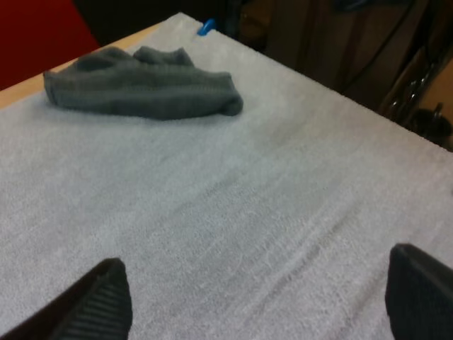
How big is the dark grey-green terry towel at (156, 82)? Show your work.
Physical size ≈ 25.7 cm
Edges: (44, 78), (234, 86)
Size in pixels = sqrt((234 - 44)^2 + (86 - 78)^2) = 190 px
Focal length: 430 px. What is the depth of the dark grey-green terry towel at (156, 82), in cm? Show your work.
Distance from the camera = focal length * physical size / size in pixels = 430 * 25.7 / 190 = 58.2 cm
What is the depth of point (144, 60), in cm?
64.7
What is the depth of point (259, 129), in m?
0.61
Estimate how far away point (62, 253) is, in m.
0.44
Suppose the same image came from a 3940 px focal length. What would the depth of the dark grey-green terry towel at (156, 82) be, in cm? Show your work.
Distance from the camera = focal length * physical size / size in pixels = 3940 * 25.7 / 190 = 532.9 cm
